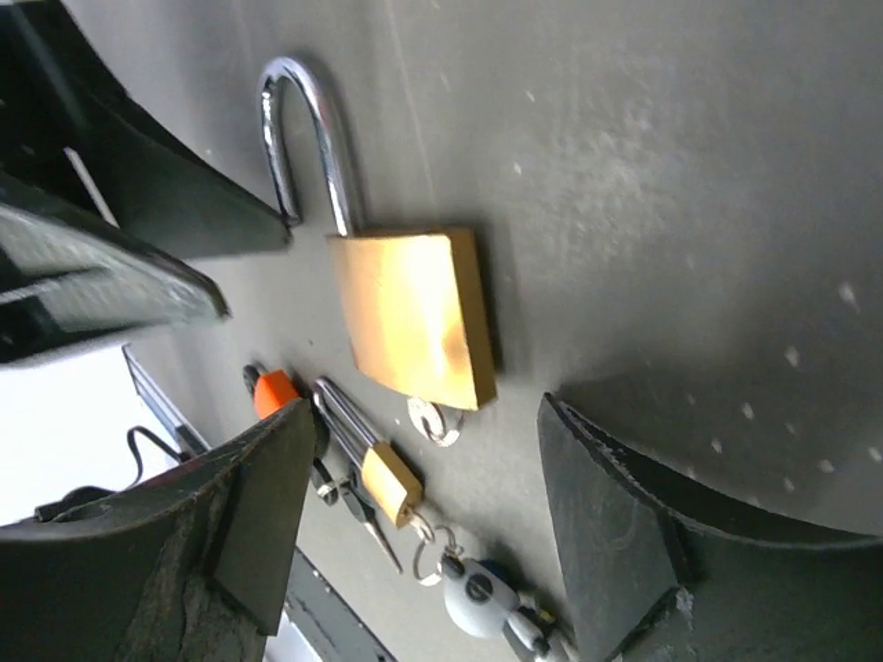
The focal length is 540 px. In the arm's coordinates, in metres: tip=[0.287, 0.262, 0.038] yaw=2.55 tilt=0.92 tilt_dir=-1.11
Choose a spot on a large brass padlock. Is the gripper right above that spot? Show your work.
Large brass padlock: at (411, 299)
Going straight down, the gripper lands at: (455, 395)
Error right in the image ≈ -0.016 m
Error up in the image ≈ 0.024 m
Image right, in the arm's axes = (cos(yaw), sin(yaw)) = (cos(2.55), sin(2.55)) = (-0.830, 0.558)
Image up, in the arm's axes = (-sin(yaw), cos(yaw)) = (-0.558, -0.830)
Move = error right · image right + error up · image up = -0.016 · (-0.830, 0.558) + 0.024 · (-0.558, -0.830) = (0.000, -0.029) m
Target = tip + move = (0.287, 0.262) + (0.000, -0.029) = (0.287, 0.233) m
Length of the move = √(0.000² + (-0.029)²) = 0.029 m
Lined up (within 0.02 m)? 0.029 ≥ 0.02, so no
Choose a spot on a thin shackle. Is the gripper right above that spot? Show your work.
Thin shackle: at (335, 152)
Going straight down, the gripper lands at: (455, 395)
Error right in the image ≈ -0.070 m
Error up in the image ≈ 0.058 m
Image right, in the arm's axes = (cos(yaw), sin(yaw)) = (cos(2.55), sin(2.55)) = (-0.830, 0.558)
Image up, in the arm's axes = (-sin(yaw), cos(yaw)) = (-0.558, -0.830)
Move = error right · image right + error up · image up = -0.070 · (-0.830, 0.558) + 0.058 · (-0.558, -0.830) = (0.026, -0.087) m
Target = tip + move = (0.287, 0.262) + (0.026, -0.087) = (0.313, 0.175) m
Length of the move = √(0.026² + (-0.087)²) = 0.091 m
Lined up (within 0.02 m)? 0.091 ≥ 0.02, so no
